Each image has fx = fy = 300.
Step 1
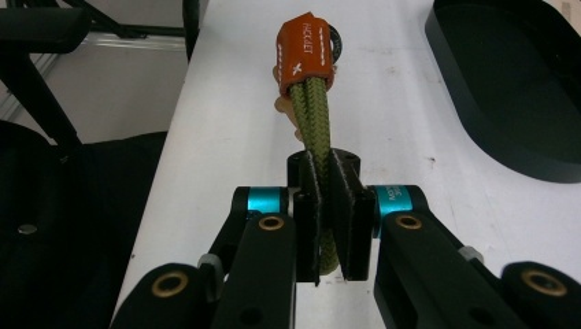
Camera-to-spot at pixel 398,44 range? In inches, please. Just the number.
15.0

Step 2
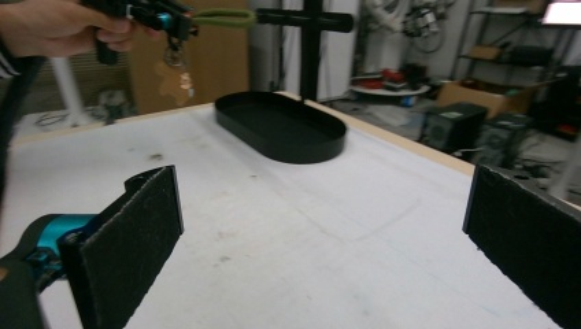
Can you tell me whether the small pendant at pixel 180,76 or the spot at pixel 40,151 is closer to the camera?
small pendant at pixel 180,76

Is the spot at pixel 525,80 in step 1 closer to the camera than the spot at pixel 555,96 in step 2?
Yes

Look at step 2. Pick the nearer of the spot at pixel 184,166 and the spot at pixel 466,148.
spot at pixel 184,166

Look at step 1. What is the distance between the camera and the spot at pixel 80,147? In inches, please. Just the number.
18.4

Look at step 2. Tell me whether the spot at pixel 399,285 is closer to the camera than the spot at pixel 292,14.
Yes

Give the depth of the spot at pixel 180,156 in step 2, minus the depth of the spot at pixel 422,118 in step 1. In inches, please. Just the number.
5.1

